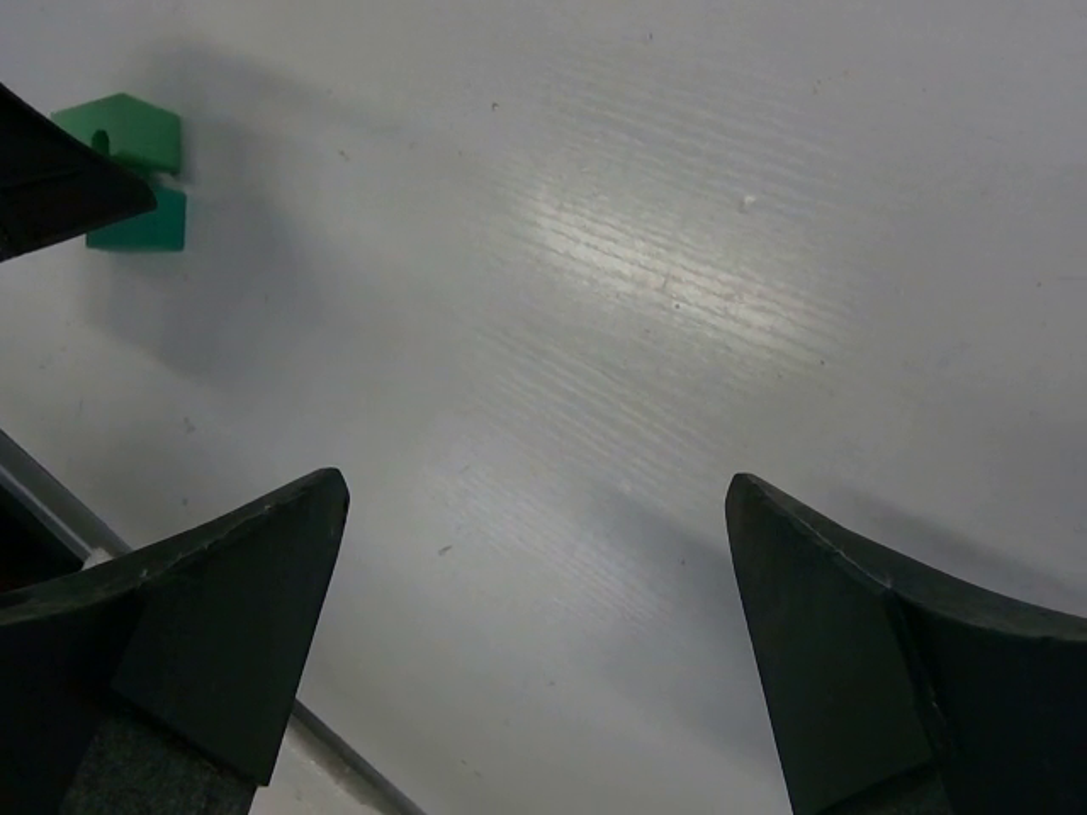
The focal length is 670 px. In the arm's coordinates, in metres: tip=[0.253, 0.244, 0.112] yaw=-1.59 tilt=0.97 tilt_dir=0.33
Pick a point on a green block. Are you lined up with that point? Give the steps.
Green block: pixel (126, 128)
Going straight down, the gripper lands at: (663, 461)
Gap right in the image ≈ -0.252 m
Gap up in the image ≈ 0.150 m
Image right, in the arm's axes = (cos(yaw), sin(yaw)) = (cos(-1.59), sin(-1.59)) = (-0.019, -1.000)
Image up, in the arm's axes = (-sin(yaw), cos(yaw)) = (1.000, -0.019)
Move = gap right · image right + gap up · image up = -0.252 · (-0.019, -1.000) + 0.150 · (1.000, -0.019) = (0.155, 0.249) m
New position = tip + move = (0.253, 0.244) + (0.155, 0.249) = (0.408, 0.493) m
Length of the move = √(0.155² + 0.249²) = 0.293 m
Lined up (within 0.02 m)? 0.293 ≥ 0.02, so no
